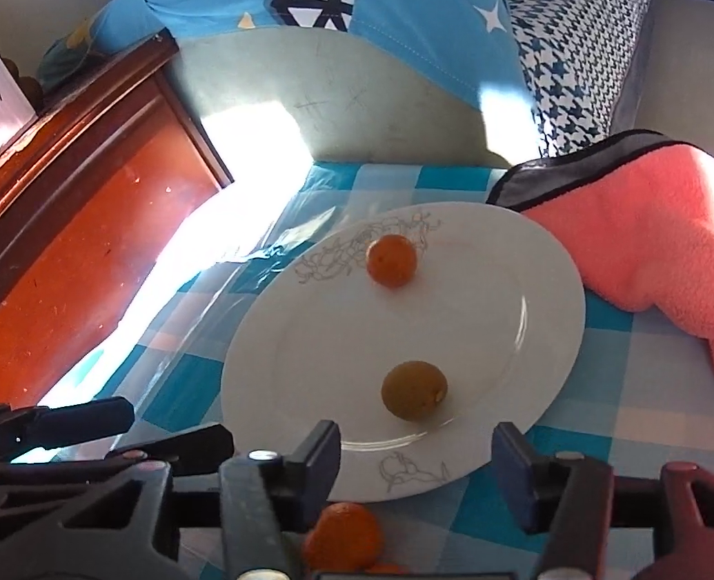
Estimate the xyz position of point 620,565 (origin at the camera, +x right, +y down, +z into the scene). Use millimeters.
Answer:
(96, 103, 154)

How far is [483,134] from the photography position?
35.1 cm

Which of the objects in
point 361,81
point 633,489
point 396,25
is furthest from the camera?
point 361,81

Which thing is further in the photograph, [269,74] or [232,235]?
[232,235]

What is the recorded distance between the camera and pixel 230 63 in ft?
1.353

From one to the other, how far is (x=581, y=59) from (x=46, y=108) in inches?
22.20

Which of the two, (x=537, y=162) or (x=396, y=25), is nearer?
(x=396, y=25)

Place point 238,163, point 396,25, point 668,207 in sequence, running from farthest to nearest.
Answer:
point 238,163, point 396,25, point 668,207

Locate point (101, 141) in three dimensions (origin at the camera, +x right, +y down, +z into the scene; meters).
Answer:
(-0.228, -0.131, 0.401)

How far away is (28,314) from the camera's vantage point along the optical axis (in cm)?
36.2

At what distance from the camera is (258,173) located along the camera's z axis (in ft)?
1.629

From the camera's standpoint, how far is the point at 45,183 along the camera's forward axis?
361 mm

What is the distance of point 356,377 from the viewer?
0.272 m

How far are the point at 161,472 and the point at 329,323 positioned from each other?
22.2cm

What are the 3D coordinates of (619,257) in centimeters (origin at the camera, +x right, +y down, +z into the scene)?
(13.6, -1.8, 24.4)

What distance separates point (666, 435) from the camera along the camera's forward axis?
0.182 m

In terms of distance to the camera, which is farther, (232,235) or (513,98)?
(232,235)

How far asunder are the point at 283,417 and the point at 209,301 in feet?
0.500

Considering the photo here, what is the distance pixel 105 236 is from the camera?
16.45 inches

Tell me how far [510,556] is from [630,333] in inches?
4.74

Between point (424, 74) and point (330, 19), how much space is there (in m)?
0.079

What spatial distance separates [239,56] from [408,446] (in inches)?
13.71

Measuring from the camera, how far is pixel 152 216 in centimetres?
45.8
